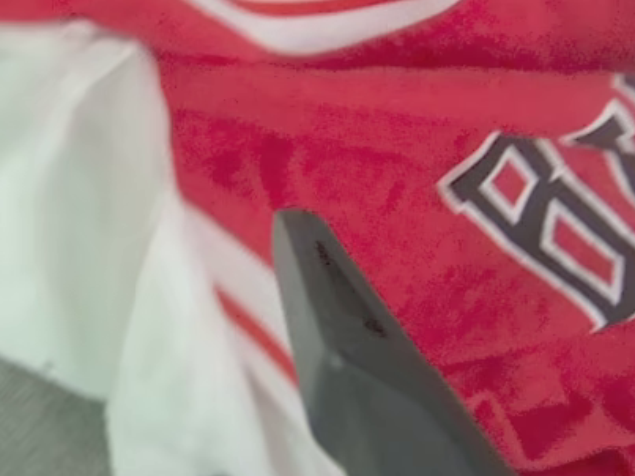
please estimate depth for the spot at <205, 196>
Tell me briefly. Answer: Roughly 16.2 cm.
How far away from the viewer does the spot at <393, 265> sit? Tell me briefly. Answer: It's 18.3 cm away.
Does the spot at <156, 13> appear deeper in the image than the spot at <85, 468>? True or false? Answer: False.
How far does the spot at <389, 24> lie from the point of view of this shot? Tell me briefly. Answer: Approximately 17.2 cm.
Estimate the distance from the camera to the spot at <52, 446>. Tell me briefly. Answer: The camera is 16.8 cm from the spot at <52, 446>.
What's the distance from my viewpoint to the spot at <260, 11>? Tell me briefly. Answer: I'd say 15.2 cm.
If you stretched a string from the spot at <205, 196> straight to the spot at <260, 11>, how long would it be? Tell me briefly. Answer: 4.0 cm
